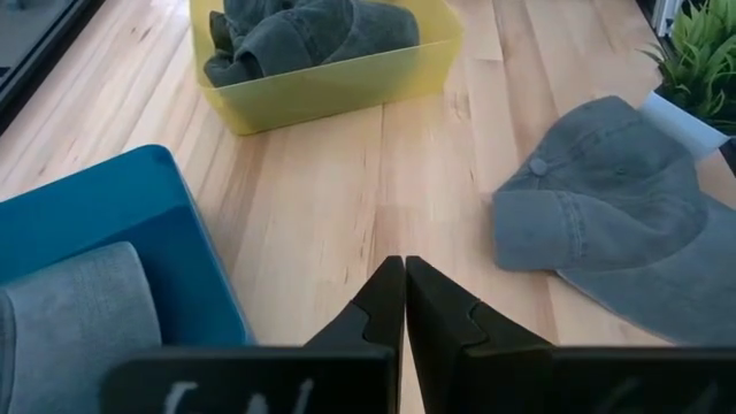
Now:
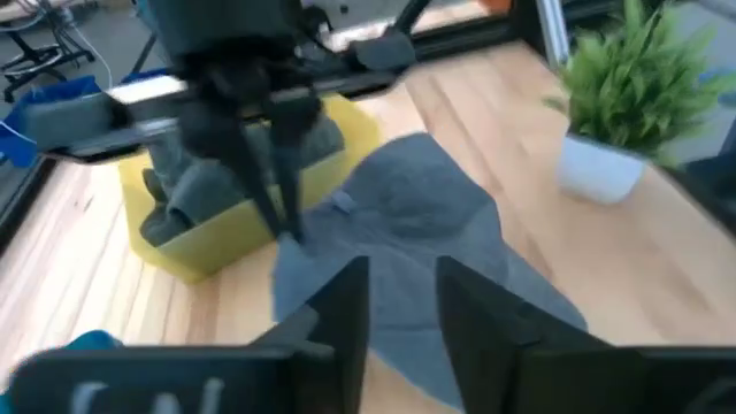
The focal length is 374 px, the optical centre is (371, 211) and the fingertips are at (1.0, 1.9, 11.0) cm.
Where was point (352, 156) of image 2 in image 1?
[424, 53]
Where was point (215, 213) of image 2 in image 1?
[283, 70]
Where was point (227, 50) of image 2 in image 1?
out of view
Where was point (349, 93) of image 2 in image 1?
out of view
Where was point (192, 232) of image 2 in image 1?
[257, 83]
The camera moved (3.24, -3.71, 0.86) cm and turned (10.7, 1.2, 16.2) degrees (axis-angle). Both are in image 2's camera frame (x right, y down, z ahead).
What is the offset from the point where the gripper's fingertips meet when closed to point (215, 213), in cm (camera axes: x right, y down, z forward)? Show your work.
Same point in image 1: (283, 70)
Lens distortion: small
Corrected for the turn = (283, 70) rotated by (-10.7, -1.2, -16.2) degrees = (254, 173)
Disparity in y = 173 − 213 = -40 px
Pixels from centre = 173 − 211 = -38 px
Depth = (focal length × move down − pixels from centre × move ahead) ÷ disparity = (374 × (-3.71) − (-38) × 0.86) ÷ (-40) = (-1387.54 − (-32.68)) ÷ (-40) = -1354.86 ÷ (-40) = 33.9 cm
Right of the camera = (x − centre x) × depth ÷ focal length = (215 − 371) × 33.9 ÷ 374 = -14.1 cm
Down from the camera = (y − centre y) × depth ÷ focal length = (213 − 211) × 33.9 ÷ 374 = 0.2 cm
From the fingertips = (right, down, depth) − fingertips = (-14.1, 0.2, 33.9) − (1.0, 1.9, 11.0) = (-15.1, -1.7, 22.9) cm
Between the fingers? no
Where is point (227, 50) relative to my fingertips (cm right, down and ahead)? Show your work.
Same point in image 1: out of view, so can't triangulate
Depth by eye ≈ 16.6 cm
Right of the camera = (x − centre x) × depth ÷ focal length = (227 − 371) × 16.6 ÷ 374 = -6.4 cm
Down from the camera = (y − centre y) × depth ÷ focal length = (50 − 211) × 16.6 ÷ 374 = -7.1 cm
From the fingertips = (right, down, depth) − fingertips = (-6.4, -7.1, 16.6) − (1.0, 1.9, 11.0) = (-7.4, -9.0, 5.6) cm
Between the fingers? no
